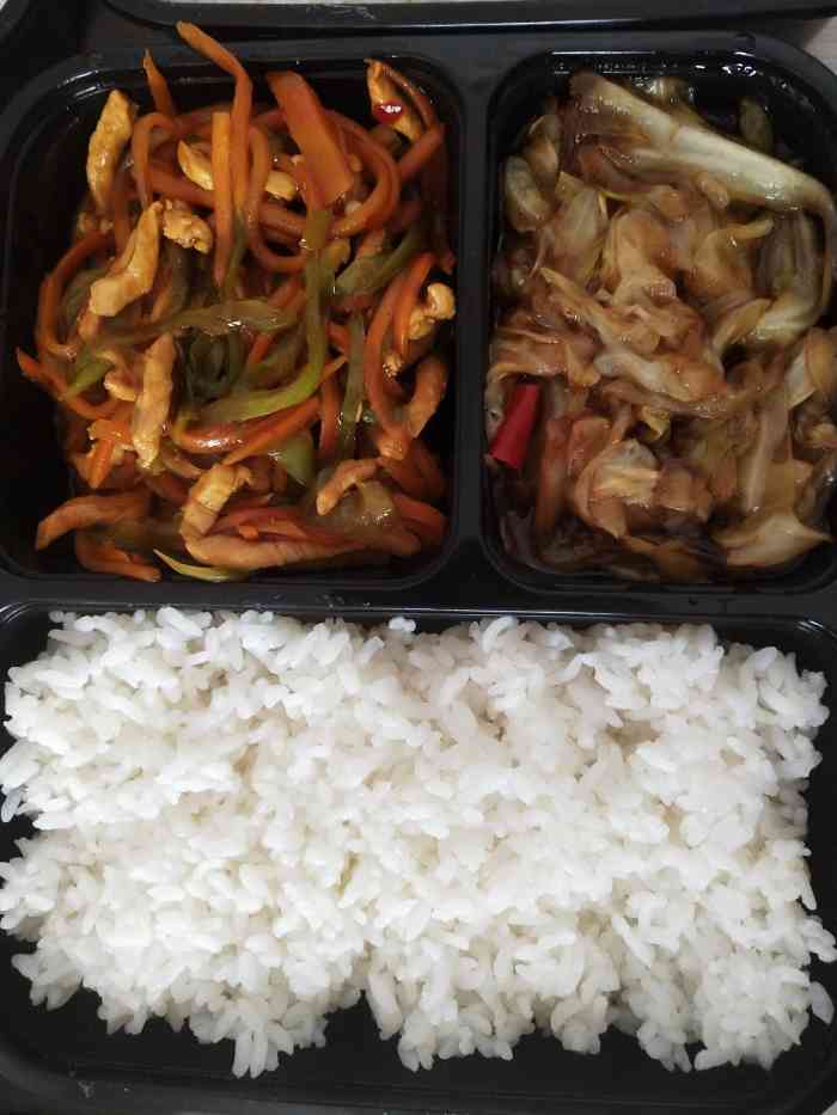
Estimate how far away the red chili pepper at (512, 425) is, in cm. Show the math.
Edges: (531, 380), (503, 466)
Physical size ≈ 2.2 cm
Size in pixels = √((531 − 503)² + (466 − 380)²) = 90 px
Focal length ≈ 970 px
Depth = focal length × physical size ÷ size in pixels = 970 × 2.2 ÷ 90 = 23.7 cm
